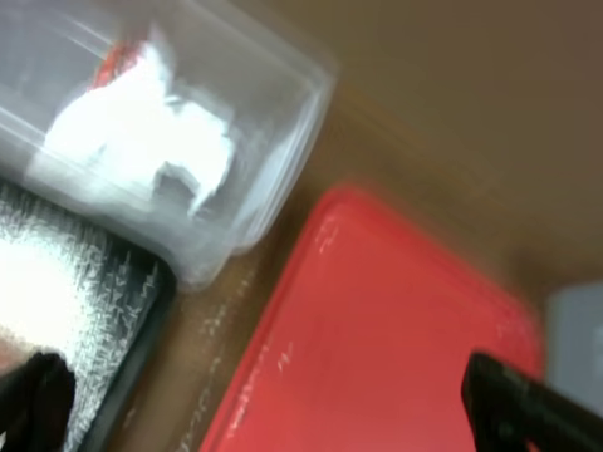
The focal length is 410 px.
Operator: Quick check: fingertips to the red tray located at x=383, y=309, along the approach axis, how far? Answer in centimeters. No need to be exact.
Robot: 25 centimeters
Operator: How much left-right adjustment before the fingers are lined up with the red tray located at x=383, y=309? Answer in centimeters. No need to be exact.
Robot: Right: 11 centimeters
